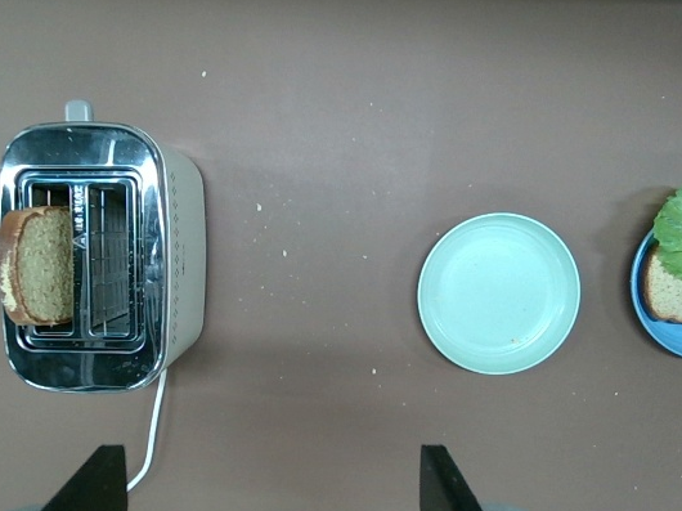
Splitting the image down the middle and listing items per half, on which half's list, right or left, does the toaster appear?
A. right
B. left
B
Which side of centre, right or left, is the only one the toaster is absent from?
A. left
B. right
B
